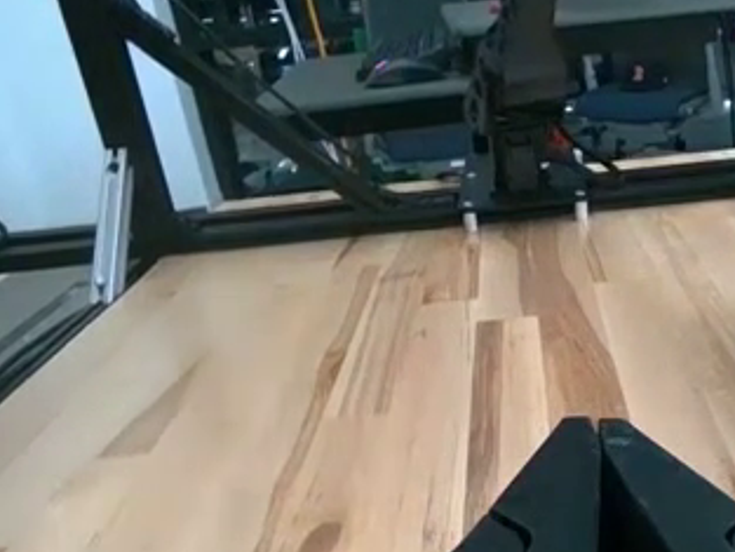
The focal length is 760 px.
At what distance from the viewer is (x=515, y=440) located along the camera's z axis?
1.296 feet

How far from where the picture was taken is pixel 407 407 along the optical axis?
45.0 cm

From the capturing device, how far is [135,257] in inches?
31.74

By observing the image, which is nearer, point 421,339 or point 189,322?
point 421,339

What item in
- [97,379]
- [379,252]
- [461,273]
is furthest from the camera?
[379,252]

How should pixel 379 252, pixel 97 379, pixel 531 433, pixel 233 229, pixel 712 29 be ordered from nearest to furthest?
pixel 531 433
pixel 97 379
pixel 379 252
pixel 233 229
pixel 712 29

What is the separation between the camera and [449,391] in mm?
457

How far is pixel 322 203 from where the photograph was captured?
830 mm

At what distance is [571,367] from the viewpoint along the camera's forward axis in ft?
1.490

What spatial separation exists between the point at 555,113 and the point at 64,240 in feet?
1.685

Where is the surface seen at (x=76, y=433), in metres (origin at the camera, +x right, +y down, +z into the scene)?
(-0.173, 0.097, 0.504)

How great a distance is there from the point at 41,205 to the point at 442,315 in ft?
9.777

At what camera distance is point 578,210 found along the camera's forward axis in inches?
27.83

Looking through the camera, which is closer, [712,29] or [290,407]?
[290,407]

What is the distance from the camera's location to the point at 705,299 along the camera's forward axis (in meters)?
0.505

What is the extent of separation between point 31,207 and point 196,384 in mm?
2922

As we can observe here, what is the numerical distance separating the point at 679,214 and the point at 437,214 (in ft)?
0.764

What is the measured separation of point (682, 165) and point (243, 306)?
47.4 centimetres

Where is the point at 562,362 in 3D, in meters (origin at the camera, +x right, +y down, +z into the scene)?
(0.122, 0.054, 0.463)

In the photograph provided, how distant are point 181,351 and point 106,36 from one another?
1.027 ft

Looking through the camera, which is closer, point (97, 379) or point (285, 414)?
point (285, 414)

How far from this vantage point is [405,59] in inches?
51.27

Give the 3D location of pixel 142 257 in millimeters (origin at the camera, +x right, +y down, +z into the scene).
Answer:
(-214, -17, 807)
